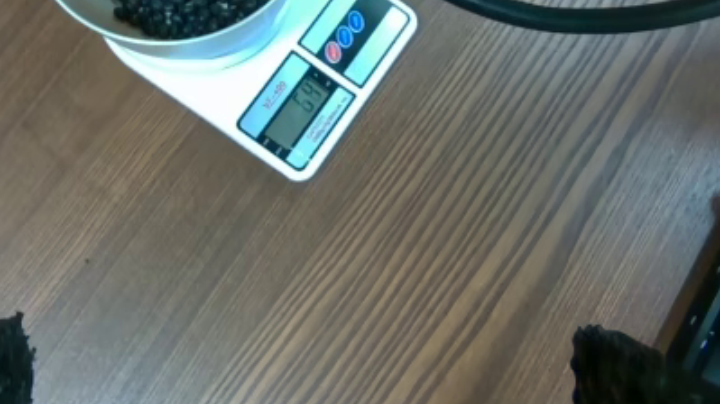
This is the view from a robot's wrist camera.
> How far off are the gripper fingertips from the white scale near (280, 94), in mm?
Around 316 mm, I'd say.
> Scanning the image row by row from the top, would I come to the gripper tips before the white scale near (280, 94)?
No.
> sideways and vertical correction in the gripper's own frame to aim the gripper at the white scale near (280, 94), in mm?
Go 24 mm to the left and 72 mm down.
